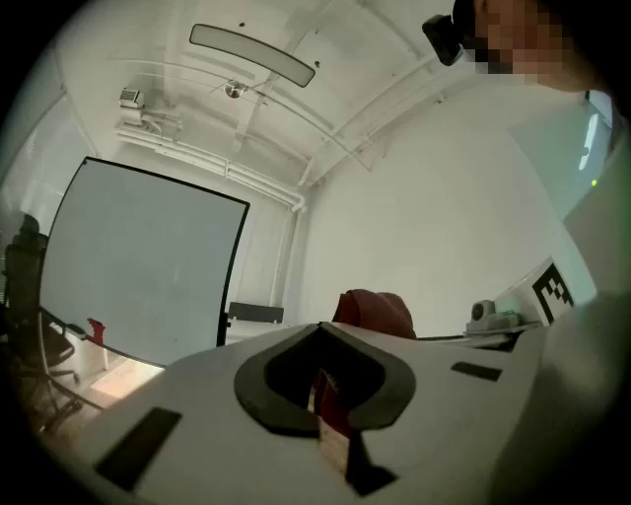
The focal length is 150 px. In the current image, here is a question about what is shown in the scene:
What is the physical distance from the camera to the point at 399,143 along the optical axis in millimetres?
1554

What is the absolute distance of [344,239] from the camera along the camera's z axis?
6.407 feet

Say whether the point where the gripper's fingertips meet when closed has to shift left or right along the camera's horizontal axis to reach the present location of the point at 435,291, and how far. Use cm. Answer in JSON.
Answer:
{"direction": "right", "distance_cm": 92.9}

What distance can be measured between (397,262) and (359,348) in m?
1.438

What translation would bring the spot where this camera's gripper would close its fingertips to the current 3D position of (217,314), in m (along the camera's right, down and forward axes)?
(-0.465, 0.237, 0.474)

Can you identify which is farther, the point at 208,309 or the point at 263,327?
the point at 263,327

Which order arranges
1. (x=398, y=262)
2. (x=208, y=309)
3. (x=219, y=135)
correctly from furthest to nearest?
1. (x=219, y=135)
2. (x=398, y=262)
3. (x=208, y=309)

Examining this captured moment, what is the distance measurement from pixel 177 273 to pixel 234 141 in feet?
8.642

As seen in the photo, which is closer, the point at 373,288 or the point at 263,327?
the point at 373,288

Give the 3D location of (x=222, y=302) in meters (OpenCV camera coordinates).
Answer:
(-0.438, 0.238, 0.607)

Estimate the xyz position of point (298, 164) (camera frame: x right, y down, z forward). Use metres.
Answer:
(-0.353, -1.703, 2.648)

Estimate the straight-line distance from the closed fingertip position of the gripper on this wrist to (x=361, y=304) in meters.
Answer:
0.030

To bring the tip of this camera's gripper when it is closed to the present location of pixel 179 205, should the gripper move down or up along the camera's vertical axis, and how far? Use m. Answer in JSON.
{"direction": "up", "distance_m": 0.276}

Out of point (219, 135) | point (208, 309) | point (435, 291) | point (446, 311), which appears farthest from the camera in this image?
point (219, 135)

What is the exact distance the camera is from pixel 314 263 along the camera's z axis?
92.57 inches

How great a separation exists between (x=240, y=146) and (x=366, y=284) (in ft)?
9.687

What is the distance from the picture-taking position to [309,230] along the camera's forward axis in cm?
275.5

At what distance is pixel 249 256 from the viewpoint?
2.172m

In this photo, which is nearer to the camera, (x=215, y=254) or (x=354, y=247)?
(x=215, y=254)

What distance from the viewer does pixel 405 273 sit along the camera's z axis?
1212 mm

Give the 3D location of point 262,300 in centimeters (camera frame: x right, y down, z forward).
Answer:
(-82.2, 75.2, 214.8)

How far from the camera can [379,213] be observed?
160.9 cm

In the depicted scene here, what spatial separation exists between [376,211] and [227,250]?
1574 millimetres

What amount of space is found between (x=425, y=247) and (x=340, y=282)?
1028mm

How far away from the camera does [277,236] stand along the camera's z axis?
248.4 centimetres

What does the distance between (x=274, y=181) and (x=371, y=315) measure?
7.988ft

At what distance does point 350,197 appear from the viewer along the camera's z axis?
2.077 metres
